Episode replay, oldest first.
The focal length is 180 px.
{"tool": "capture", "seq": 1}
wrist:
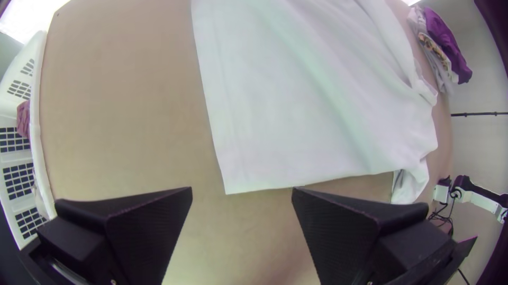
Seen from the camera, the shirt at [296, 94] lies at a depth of 216 millimetres.
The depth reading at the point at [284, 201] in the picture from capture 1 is 219 millimetres.
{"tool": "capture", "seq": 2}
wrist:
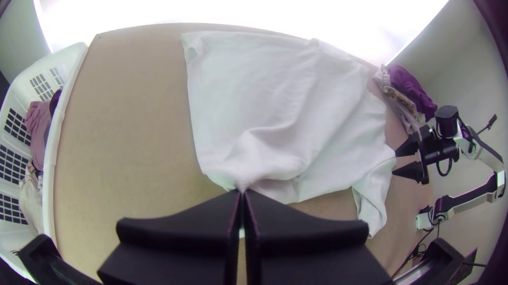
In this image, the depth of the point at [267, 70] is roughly 373 millimetres.
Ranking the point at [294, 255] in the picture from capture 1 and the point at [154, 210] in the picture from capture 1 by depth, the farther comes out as the point at [294, 255] in the picture from capture 1.
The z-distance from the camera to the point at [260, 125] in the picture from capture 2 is 310 millimetres.
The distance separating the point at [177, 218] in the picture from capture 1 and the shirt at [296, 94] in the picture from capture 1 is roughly 193 millimetres.
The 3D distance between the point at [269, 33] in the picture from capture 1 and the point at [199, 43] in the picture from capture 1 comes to 92 millimetres.
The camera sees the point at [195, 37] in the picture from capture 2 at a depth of 365 millimetres.
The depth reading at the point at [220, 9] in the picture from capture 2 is 417 millimetres.
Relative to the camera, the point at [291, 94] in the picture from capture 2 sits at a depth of 358 millimetres.
